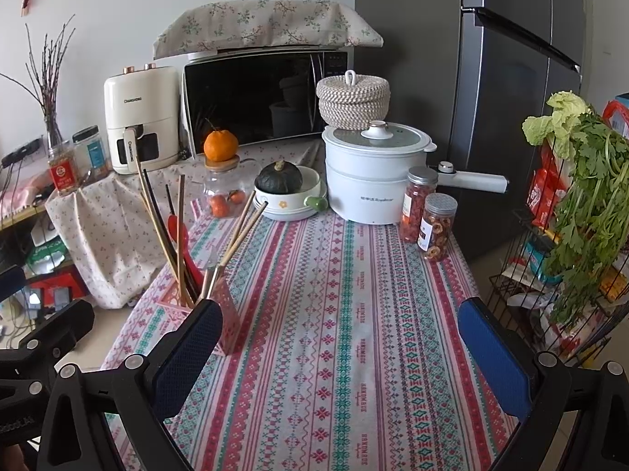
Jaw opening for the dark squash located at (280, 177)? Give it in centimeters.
9.8 cm
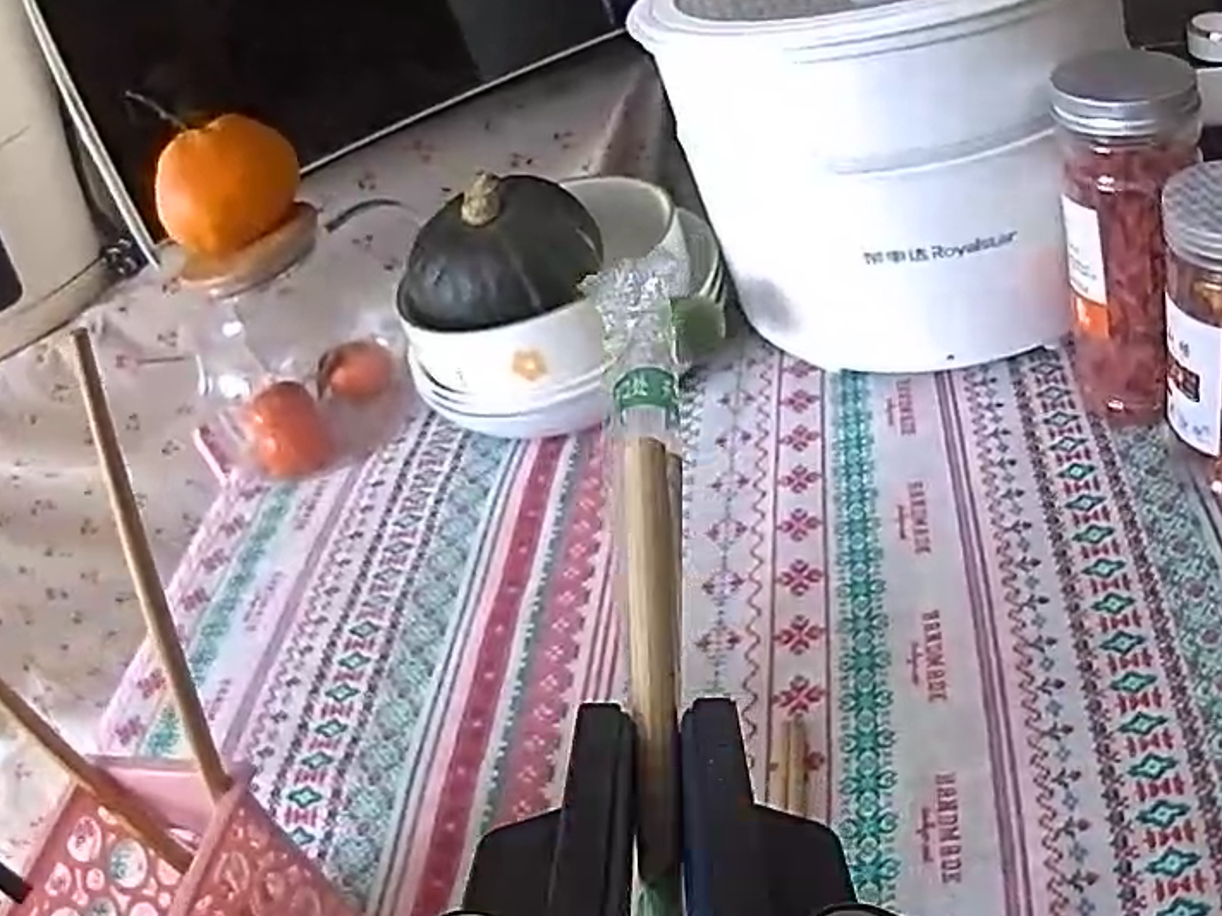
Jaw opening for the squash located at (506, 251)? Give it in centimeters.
9.4 cm
